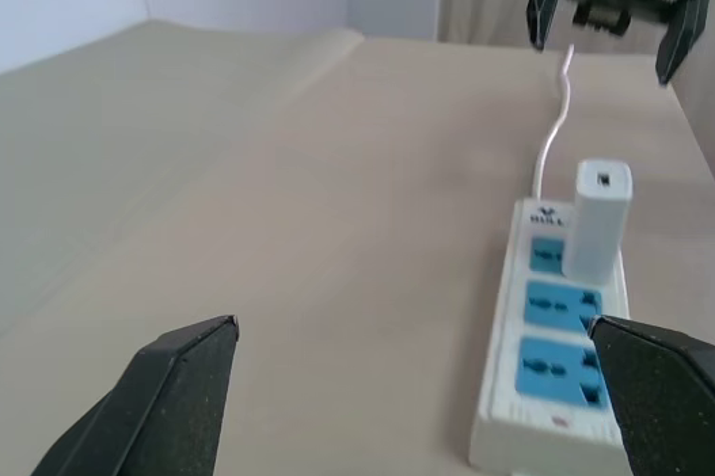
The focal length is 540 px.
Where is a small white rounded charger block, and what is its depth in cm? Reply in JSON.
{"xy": [604, 183], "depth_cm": 22.6}
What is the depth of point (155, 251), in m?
0.335
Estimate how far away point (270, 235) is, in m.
0.346
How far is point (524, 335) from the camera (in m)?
0.217
